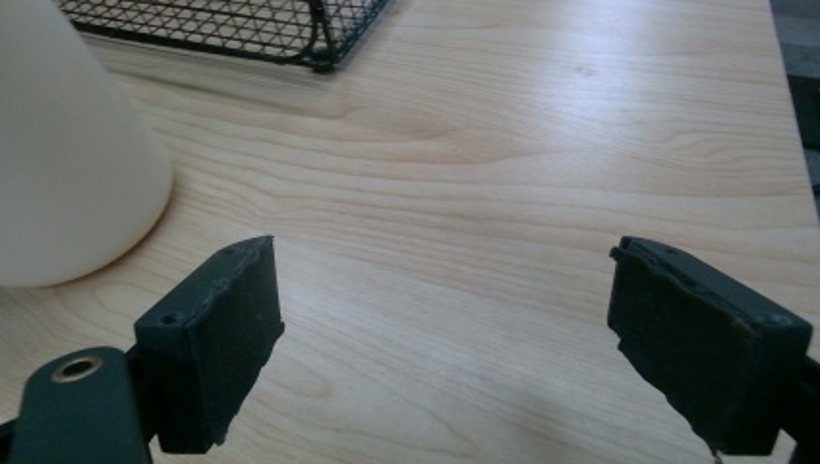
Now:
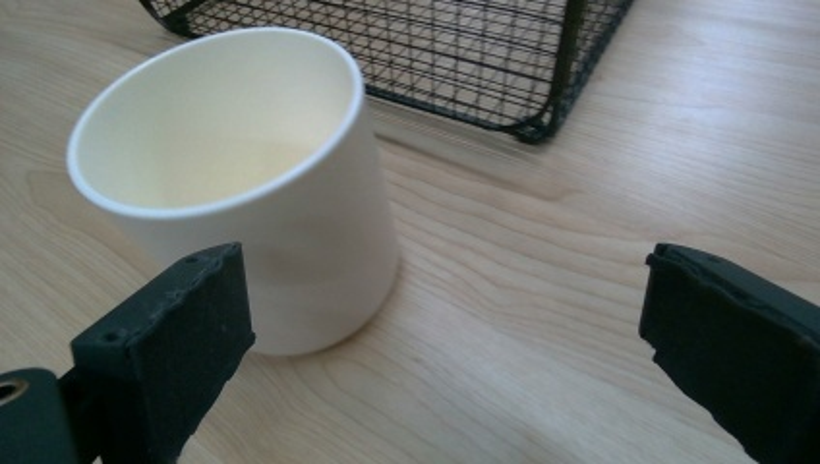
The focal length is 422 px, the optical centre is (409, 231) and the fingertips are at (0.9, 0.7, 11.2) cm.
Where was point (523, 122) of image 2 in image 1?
[302, 53]
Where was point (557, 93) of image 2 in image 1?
[323, 22]
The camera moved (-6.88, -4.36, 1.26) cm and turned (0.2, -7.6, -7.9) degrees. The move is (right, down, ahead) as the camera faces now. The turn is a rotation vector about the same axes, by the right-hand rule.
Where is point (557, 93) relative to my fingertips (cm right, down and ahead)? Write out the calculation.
In image 1: (323, 22)
Lens distortion: small
With the camera's turn undone = (323, 22) rotated by (-0.2, 7.6, 7.9) degrees = (409, 21)
Parallax in x = 409 - 557 = -148 px
Pixels from centre = 409 - 409 = 0 px
Depth = (focal length × move right - pixels from centre × move ahead) / parallax = (422 × (-6.88) - 0 × 1.26) / (-148) = (-2903.36 - 0) / (-148) = -2903.36 / (-148) = 19.6 cm
Right of the camera = (x - centre x) × depth / focal length = (557 - 409) × 19.6 / 422 = 6.9 cm
Down from the camera = (y - centre y) × depth / focal length = (93 - 231) × 19.6 / 422 = -6.4 cm
Offset = (right, down, depth) - fingertips = (6.9, -6.4, 19.6) - (0.9, 0.7, 11.2) = (6.0, -7.1, 8.4) cm
Between the fingers? no
